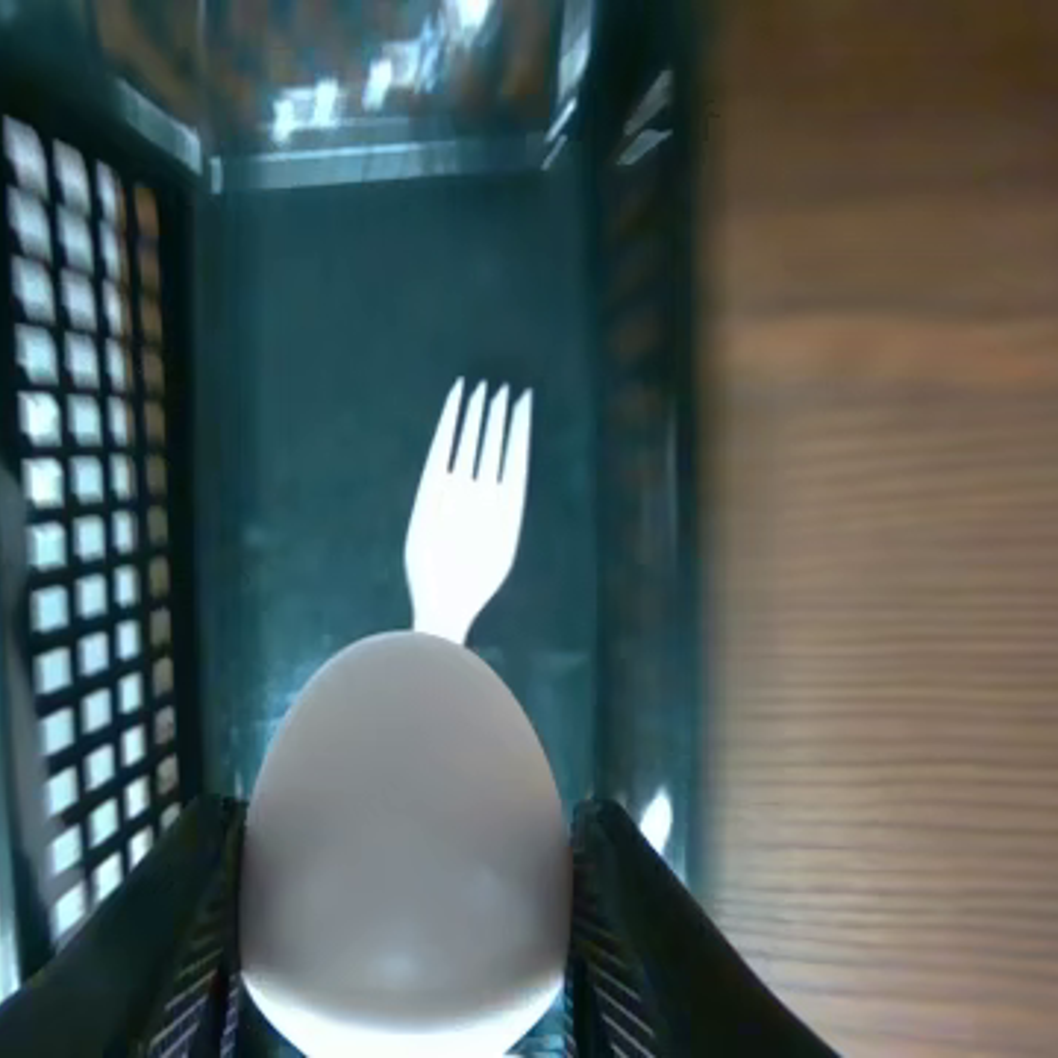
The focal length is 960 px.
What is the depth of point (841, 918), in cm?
23.5
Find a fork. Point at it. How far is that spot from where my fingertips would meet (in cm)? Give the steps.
Where the fingertips would meet: at (397, 874), depth ≈ 9.5 cm
Fork: at (471, 498), depth ≈ 23.7 cm
Ahead = object depth − fingertip depth = 23.7 − 9.5 = 14.2 cm
Right of the fingertips ≈ 1.8 cm
Down from the fingertips ≈ -4.1 cm
Straight-line distance = √(ahead² + right² + down²) = √(14.2² + 1.8² + (-4.1)²) = 14.9 cm
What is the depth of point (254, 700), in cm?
25.1
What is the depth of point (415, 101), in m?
0.231
